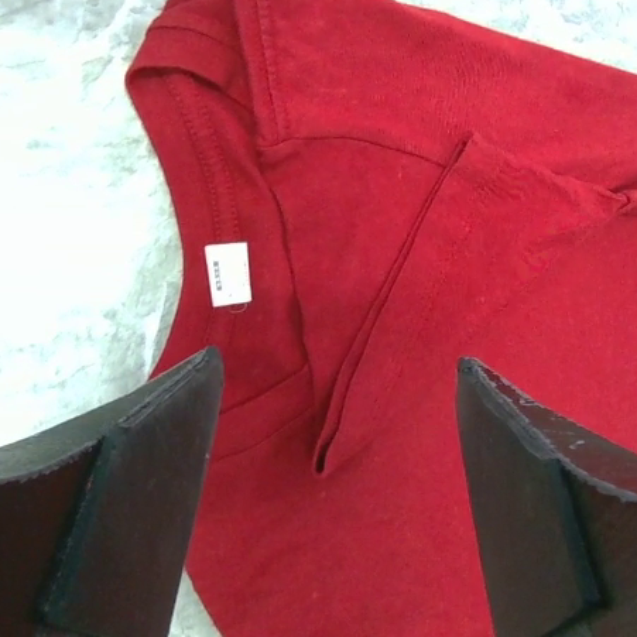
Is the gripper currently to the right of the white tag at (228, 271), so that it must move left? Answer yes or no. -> Yes.
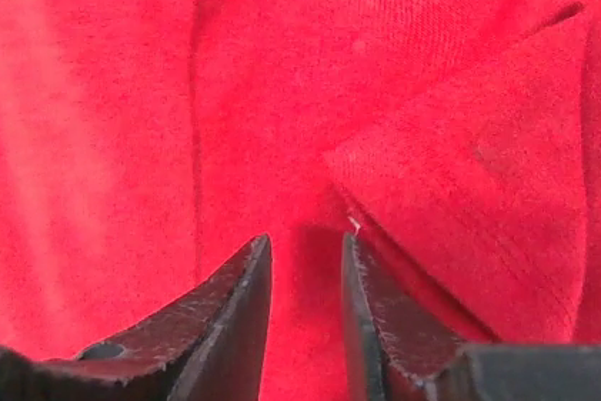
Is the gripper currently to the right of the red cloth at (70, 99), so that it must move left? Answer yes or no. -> Yes.
